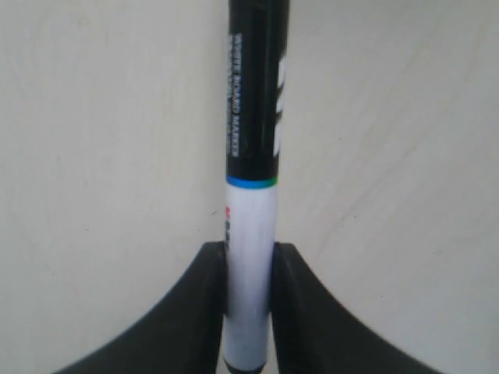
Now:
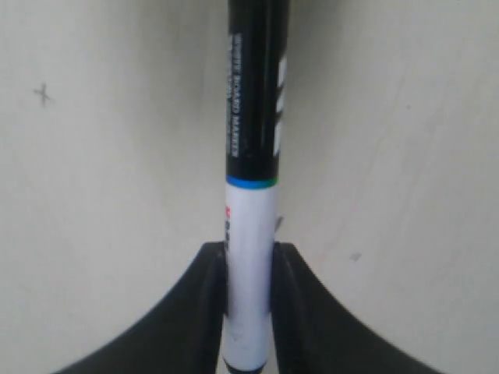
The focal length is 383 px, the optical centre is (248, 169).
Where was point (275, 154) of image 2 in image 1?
moved
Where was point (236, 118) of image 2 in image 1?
moved
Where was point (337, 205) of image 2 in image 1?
out of view
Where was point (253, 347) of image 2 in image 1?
moved
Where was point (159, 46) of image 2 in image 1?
out of view
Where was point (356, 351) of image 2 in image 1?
on the gripper
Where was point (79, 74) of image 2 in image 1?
out of view
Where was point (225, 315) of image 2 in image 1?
moved
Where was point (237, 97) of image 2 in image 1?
moved
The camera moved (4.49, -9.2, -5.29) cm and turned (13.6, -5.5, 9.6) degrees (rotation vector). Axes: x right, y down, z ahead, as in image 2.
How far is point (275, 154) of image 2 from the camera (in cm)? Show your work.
In image 1: it moved, so can't triangulate
Estimated depth ≈ 9.0 cm
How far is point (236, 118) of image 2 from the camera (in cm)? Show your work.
In image 1: it moved, so can't triangulate
Estimated depth ≈ 8.6 cm
